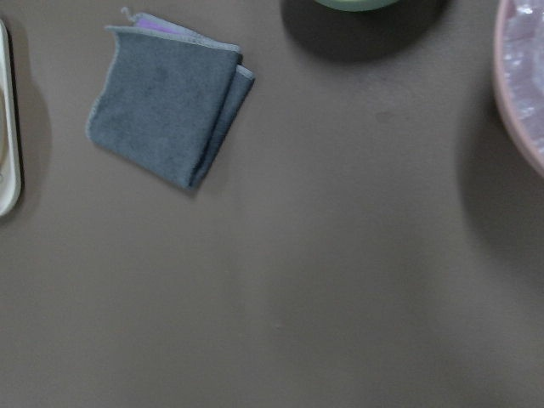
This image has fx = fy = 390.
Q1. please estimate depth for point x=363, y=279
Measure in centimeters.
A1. 30.7 cm.

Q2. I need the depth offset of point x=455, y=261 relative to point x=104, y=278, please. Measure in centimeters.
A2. -9.0 cm.

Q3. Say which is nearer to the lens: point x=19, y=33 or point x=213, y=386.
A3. Point x=213, y=386.

